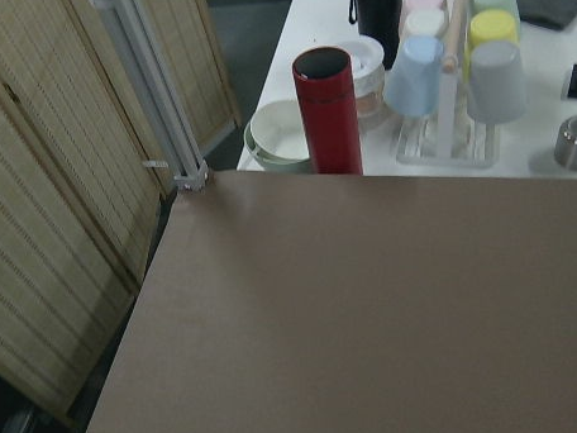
closer to camera: pixel (339, 266) or pixel (444, 101)?
1) pixel (444, 101)
2) pixel (339, 266)
Answer: 2
Does pixel (192, 167) or pixel (392, 309) sit farther from the camera?
1) pixel (392, 309)
2) pixel (192, 167)
Answer: 2
What is the depth value of pixel (373, 347)?
1) 248 mm
2) 498 mm
3) 1001 mm
Answer: 2
At what distance from the camera does pixel (237, 290) appear?
1) 1734 mm
2) 554 mm
3) 313 mm
4) 980 mm
Answer: 2
Measure the straight-line distance from pixel (444, 101) to pixel (339, 266).
1) 140 mm
2) 233 mm
Answer: 2
Work out how far pixel (304, 352) is from the camera's viewpoint.
1) 293 mm
2) 506 mm
Answer: 2
What's the spatial distance between pixel (373, 347) and pixel (237, 290)?
1) 86 mm
2) 140 mm
Answer: 2
